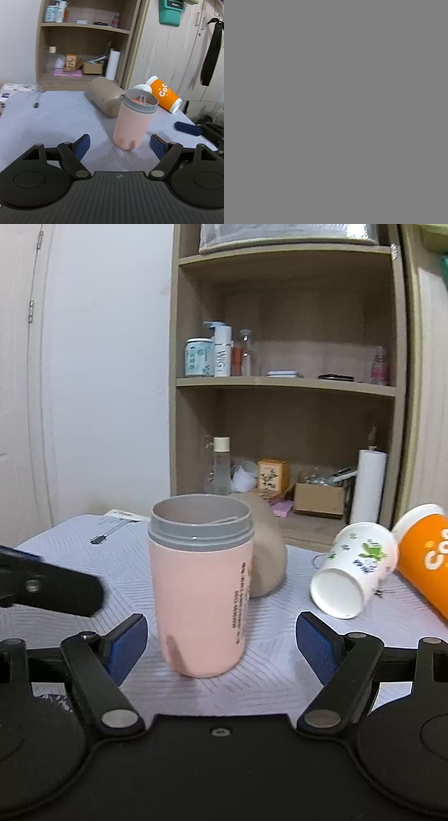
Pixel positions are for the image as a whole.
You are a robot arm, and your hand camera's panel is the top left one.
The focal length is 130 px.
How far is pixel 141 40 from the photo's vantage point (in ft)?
1.777

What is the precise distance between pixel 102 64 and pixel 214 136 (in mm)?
755

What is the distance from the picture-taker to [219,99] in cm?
102.3

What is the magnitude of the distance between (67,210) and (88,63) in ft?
2.511

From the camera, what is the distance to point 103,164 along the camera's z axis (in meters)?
0.216

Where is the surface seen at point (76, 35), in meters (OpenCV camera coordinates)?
(-0.243, -0.508, 0.728)

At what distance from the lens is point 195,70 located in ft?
2.356

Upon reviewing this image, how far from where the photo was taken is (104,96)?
30.4cm

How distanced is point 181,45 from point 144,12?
29.1cm

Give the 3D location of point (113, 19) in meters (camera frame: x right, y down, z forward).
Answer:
(0.003, -0.612, 0.700)

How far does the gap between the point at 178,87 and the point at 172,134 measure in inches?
22.54

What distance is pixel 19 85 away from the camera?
722 mm

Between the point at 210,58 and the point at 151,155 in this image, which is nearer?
the point at 151,155

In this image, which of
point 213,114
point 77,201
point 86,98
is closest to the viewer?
point 77,201

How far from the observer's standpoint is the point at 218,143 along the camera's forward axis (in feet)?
0.450

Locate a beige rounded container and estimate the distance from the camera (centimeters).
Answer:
(105, 96), 30.2 centimeters

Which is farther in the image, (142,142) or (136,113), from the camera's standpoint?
(142,142)

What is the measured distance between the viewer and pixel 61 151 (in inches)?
3.35
